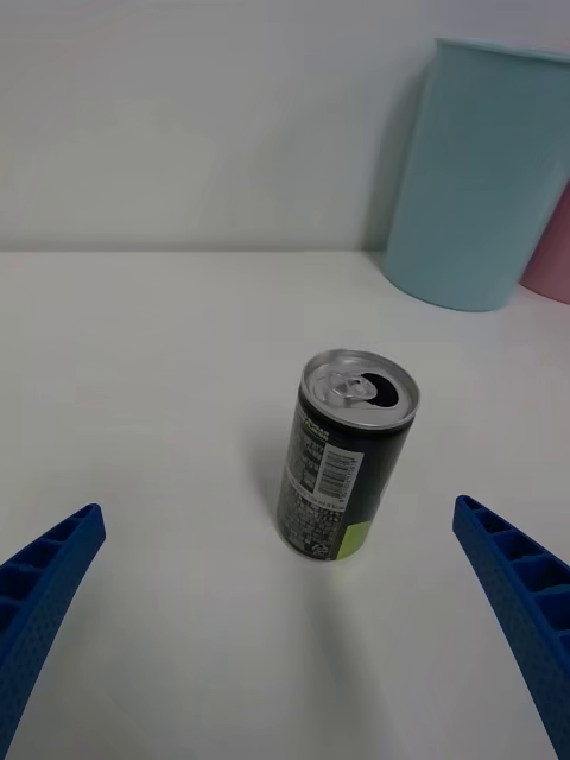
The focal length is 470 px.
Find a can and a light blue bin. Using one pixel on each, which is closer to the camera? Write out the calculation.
Can: at (349, 425), depth: about 18.8 cm
Light blue bin: at (489, 154), depth: about 39.5 cm
Comparison: 18.8 < 39.5
Answer: can
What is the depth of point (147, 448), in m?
0.294
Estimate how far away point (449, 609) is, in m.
0.232
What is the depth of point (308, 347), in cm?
40.2
